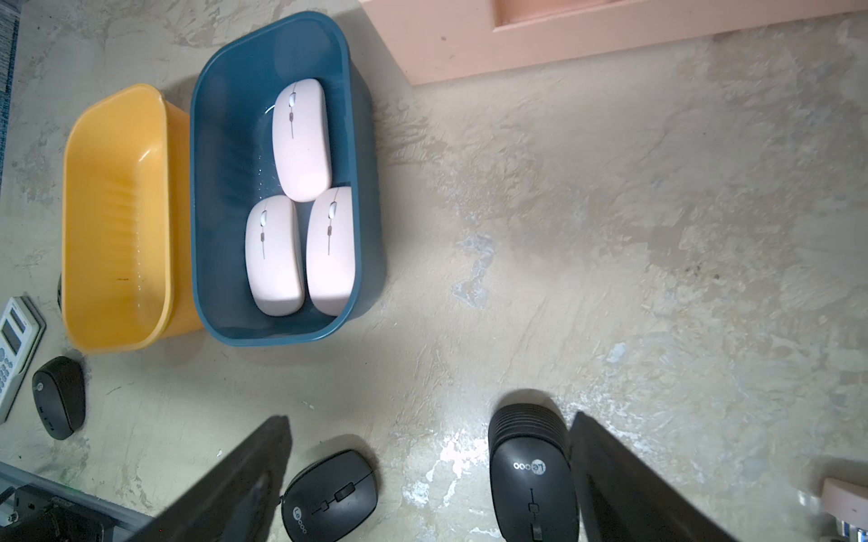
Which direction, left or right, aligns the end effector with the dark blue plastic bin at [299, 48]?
Left

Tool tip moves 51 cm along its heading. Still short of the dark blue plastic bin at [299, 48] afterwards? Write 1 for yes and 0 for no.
0

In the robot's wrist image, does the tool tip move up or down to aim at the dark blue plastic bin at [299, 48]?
Up

